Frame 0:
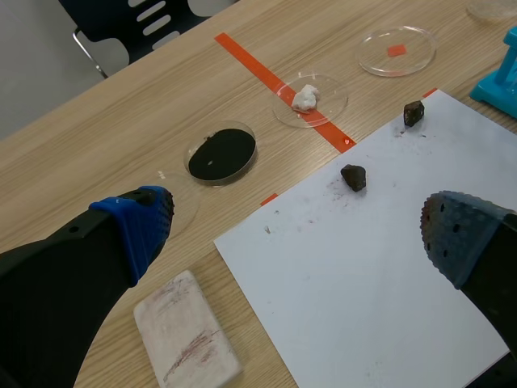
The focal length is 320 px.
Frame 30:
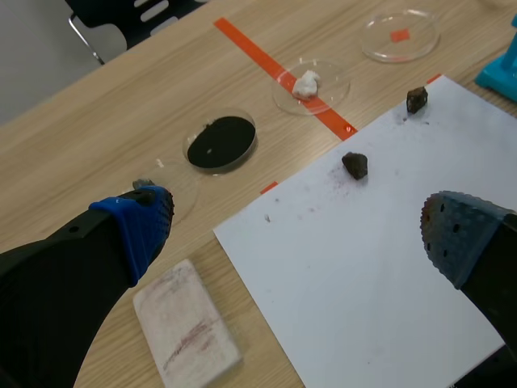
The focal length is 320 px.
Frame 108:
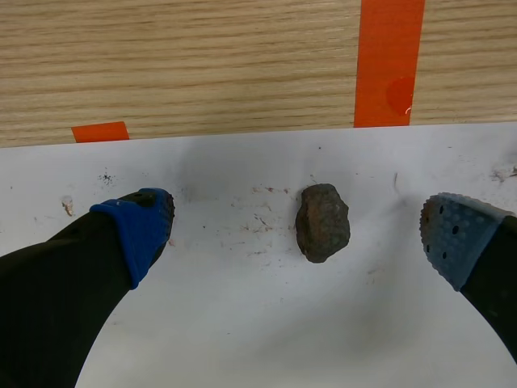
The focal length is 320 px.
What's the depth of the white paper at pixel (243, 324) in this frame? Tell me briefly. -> Roughly 15.6 cm.
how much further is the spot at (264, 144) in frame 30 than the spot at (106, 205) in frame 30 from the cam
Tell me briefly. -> 26.6 cm more distance.
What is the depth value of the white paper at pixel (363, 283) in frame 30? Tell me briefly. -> Maybe 25.9 cm.
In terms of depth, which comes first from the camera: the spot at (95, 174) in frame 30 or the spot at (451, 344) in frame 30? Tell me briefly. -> Closer: the spot at (451, 344) in frame 30
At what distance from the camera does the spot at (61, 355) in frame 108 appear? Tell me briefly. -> Depth: 6.9 cm.
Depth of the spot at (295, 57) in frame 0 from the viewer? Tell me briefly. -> The spot at (295, 57) in frame 0 sits about 44.2 cm away.
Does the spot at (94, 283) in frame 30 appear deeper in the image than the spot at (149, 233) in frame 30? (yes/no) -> no
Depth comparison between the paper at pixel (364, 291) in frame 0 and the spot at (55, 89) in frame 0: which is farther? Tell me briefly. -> The spot at (55, 89) in frame 0.
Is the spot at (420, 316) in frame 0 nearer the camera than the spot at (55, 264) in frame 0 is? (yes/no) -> no
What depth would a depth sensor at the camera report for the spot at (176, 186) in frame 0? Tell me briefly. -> It's roughly 37.1 cm from the lens.
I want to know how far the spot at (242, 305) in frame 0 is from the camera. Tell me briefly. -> 28.0 cm from the camera.
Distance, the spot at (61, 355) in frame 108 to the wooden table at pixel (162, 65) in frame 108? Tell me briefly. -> I get 9.2 cm.
